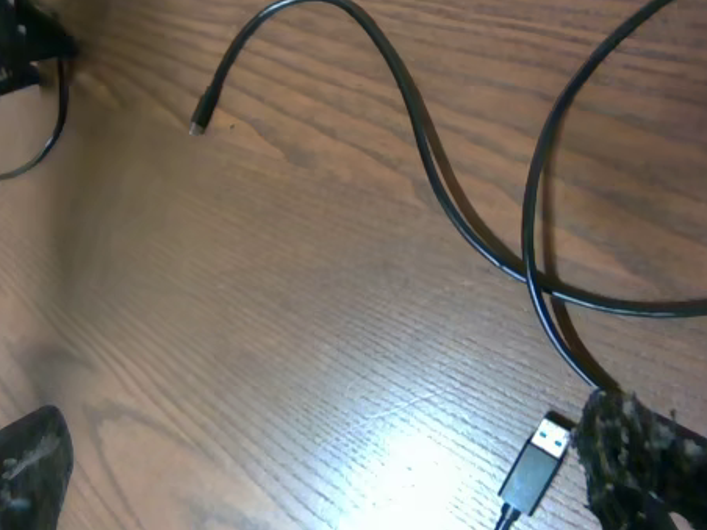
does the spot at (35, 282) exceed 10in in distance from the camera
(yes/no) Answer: Yes.
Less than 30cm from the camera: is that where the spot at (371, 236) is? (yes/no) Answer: Yes.
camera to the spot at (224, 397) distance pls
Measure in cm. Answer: I'd say 29.3cm.
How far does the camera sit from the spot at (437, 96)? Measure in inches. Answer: Estimated at 9.7in.
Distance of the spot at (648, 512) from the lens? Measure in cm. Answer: 8.2cm, roughly.
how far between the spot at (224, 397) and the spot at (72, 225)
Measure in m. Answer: The distance is about 0.192m.
